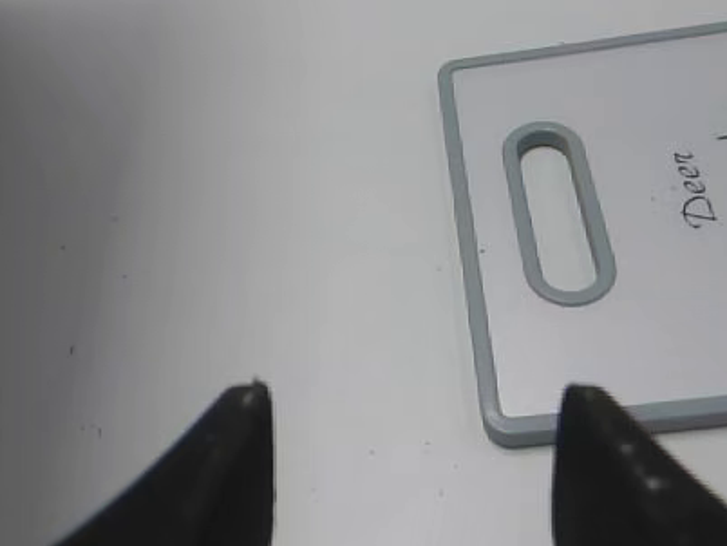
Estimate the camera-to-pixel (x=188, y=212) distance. Pixel (x=188, y=212) sits about 44.3 cm away.
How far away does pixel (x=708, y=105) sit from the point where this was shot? About 43.4 cm from the camera.
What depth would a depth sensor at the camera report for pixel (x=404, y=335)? About 38.7 cm from the camera.
